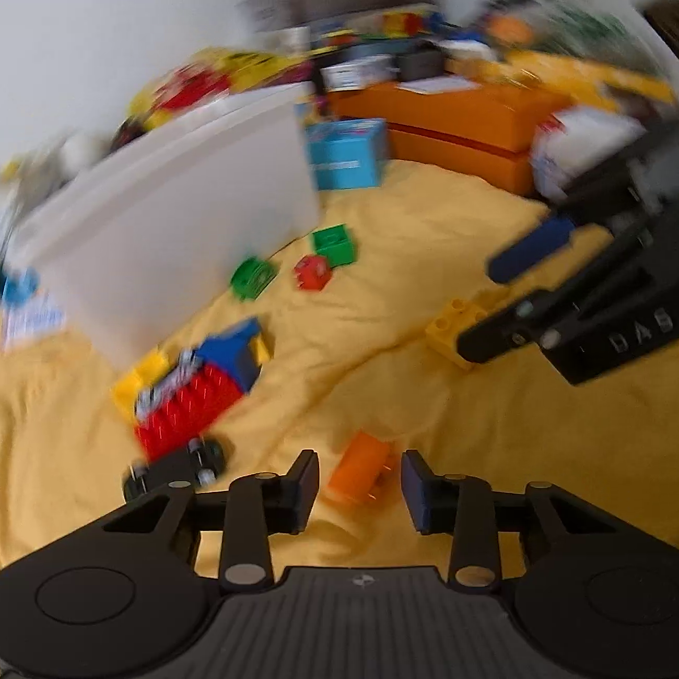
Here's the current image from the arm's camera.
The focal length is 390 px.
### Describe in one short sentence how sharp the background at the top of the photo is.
The background at the top is blurry and out of focus.

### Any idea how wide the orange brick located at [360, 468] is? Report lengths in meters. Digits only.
0.022

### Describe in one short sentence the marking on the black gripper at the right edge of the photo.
It has pale capital letters that appear to read "DAS".

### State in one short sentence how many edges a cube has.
A cube has twelve edges.

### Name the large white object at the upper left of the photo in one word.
Bin

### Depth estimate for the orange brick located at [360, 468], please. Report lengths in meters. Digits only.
0.181

